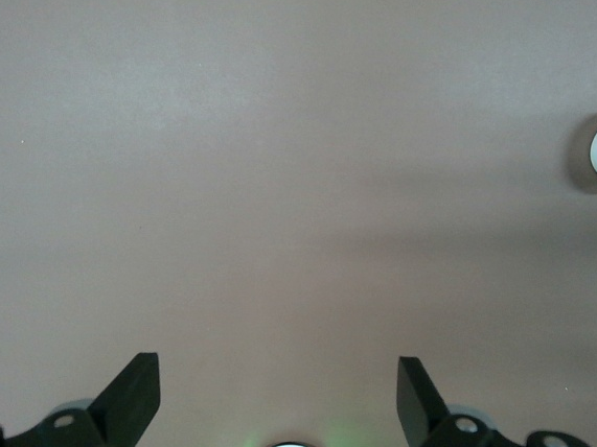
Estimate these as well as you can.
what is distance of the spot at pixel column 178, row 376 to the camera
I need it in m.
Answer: 0.675 meters
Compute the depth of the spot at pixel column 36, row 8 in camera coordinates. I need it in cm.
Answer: 56.2 centimeters
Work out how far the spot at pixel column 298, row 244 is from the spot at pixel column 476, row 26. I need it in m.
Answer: 0.403 meters
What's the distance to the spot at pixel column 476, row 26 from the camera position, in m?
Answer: 0.562 meters
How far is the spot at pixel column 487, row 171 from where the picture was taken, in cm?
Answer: 60.3 centimeters
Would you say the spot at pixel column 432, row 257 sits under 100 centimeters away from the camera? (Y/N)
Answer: Y
